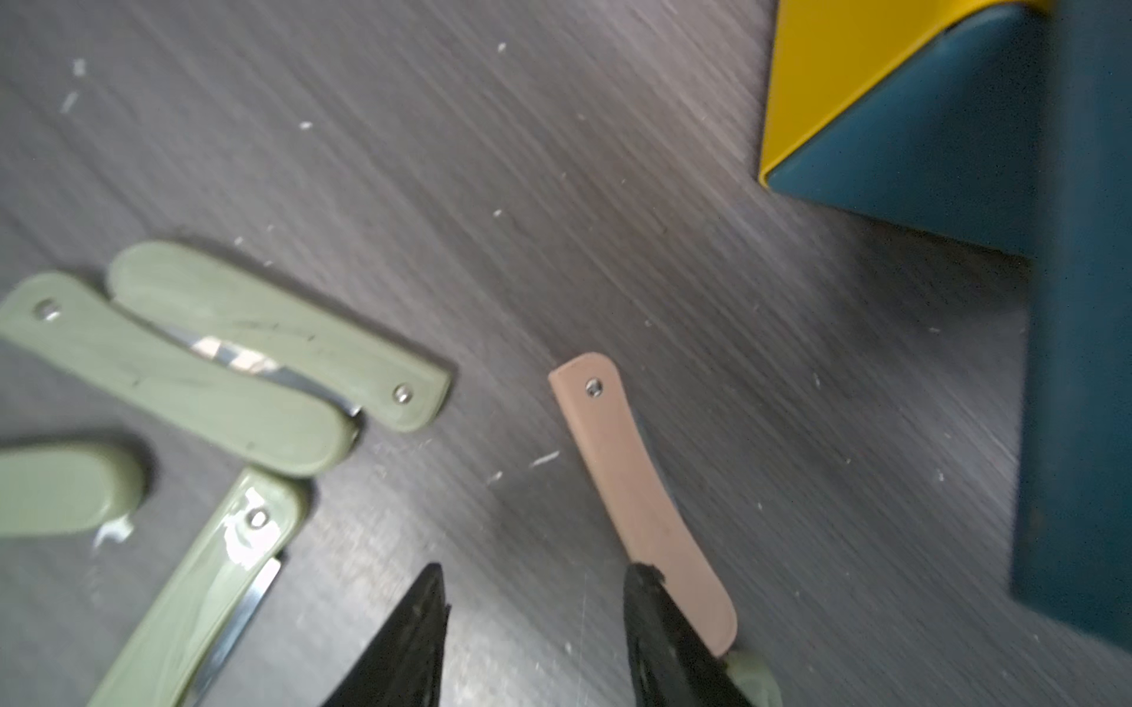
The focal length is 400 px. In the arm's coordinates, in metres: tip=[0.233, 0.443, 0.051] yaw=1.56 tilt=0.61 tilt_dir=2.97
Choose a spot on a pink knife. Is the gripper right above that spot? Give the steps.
Pink knife: pixel (625, 466)
Where the gripper would land: (537, 539)
Offset right in the picture ≈ 0.030 m
Offset up in the picture ≈ 0.022 m
Picture right, in the arm's axes = (cos(yaw), sin(yaw)) = (cos(1.56), sin(1.56)) = (0.011, 1.000)
Picture up, in the arm's axes = (-sin(yaw), cos(yaw)) = (-1.000, 0.011)
Move = offset right · picture right + offset up · picture up = 0.030 · (0.011, 1.000) + 0.022 · (-1.000, 0.011) = (-0.022, 0.030) m
Target = tip + move = (0.233, 0.443) + (-0.022, 0.030) = (0.211, 0.473) m
Length of the move = √((-0.022)² + 0.030²) = 0.037 m
Lined up (within 0.02 m)? 0.037 ≥ 0.02, so no
